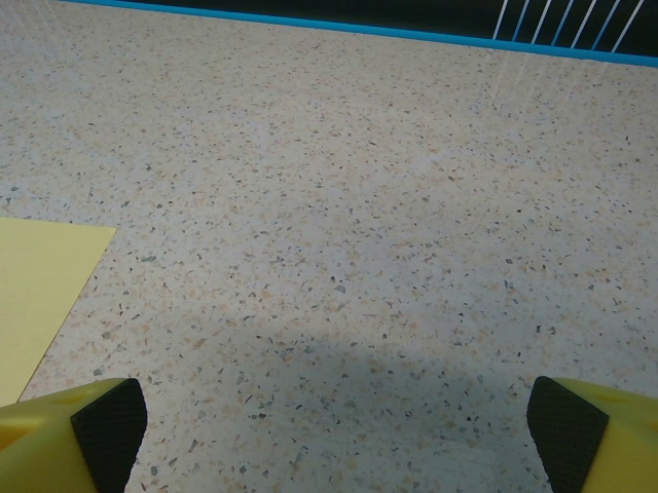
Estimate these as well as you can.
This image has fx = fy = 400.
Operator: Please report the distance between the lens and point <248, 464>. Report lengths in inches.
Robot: I'd estimate 5.9 in.
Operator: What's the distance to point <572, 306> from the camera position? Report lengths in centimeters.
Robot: Point <572, 306> sits about 19.5 cm away.
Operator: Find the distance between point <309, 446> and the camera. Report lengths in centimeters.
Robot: 15.5 cm, roughly.
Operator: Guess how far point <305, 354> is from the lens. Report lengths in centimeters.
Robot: That's 17.8 cm.
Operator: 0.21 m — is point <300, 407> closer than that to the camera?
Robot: yes
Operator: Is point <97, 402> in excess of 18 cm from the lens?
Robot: no
